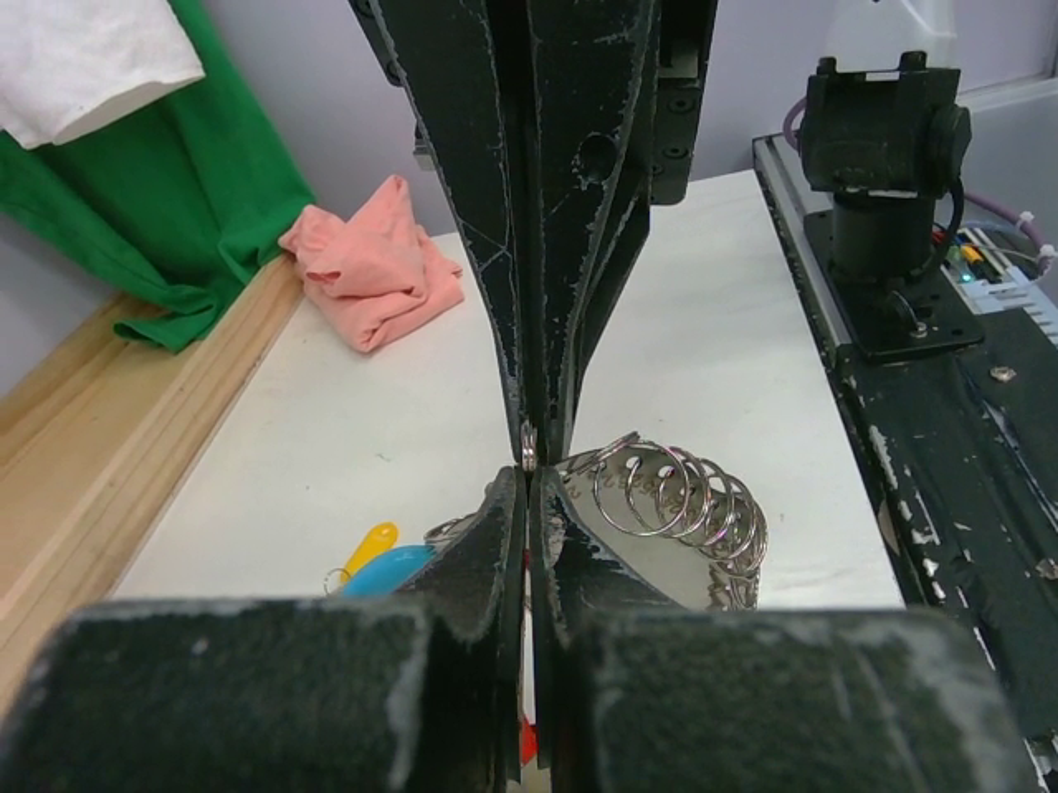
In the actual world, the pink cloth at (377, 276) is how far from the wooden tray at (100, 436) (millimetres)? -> About 301 mm
